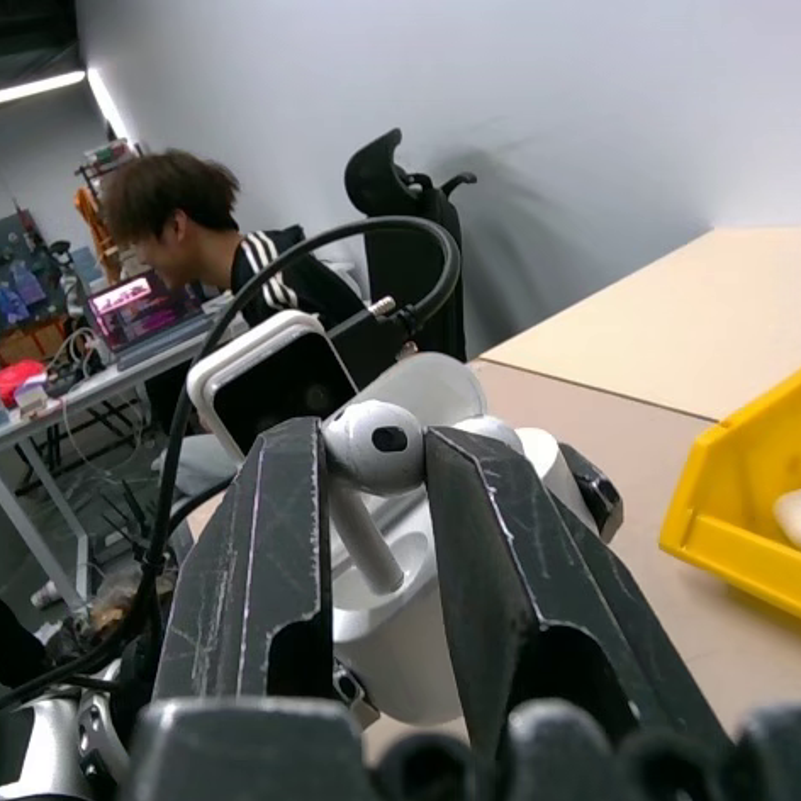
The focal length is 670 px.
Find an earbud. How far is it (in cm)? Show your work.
Location: (374, 440)
Edge pixels: (374, 401), (374, 494)
Size in the image = 494 - 401 = 93 px
True size ≈ 1.5 cm
Distance from the camera = focal length * true size / size in the image = 670 * 1.5 / 93 = 10.8 cm
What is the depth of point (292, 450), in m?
0.082
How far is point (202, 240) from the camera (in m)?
1.140
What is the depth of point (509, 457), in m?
0.080
